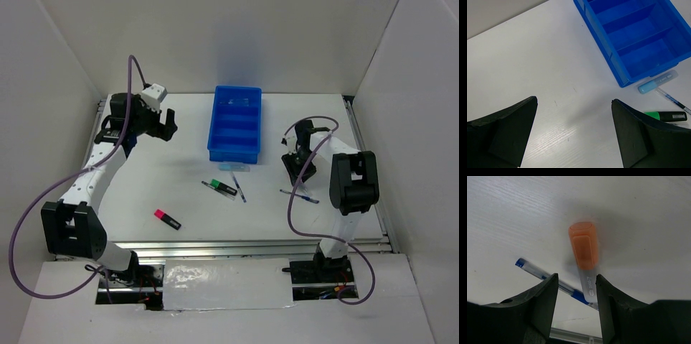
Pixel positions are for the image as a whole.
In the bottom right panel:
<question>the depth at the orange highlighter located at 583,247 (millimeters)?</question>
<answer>Approximately 122 mm</answer>
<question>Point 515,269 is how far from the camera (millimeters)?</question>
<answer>Approximately 174 mm</answer>
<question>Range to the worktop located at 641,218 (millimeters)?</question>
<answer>Approximately 115 mm</answer>
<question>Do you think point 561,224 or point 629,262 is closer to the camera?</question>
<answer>Point 561,224</answer>
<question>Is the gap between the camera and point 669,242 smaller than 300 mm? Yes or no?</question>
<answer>Yes</answer>
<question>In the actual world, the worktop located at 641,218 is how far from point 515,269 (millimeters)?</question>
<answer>Approximately 155 mm</answer>
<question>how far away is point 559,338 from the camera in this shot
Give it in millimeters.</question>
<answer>Approximately 333 mm</answer>
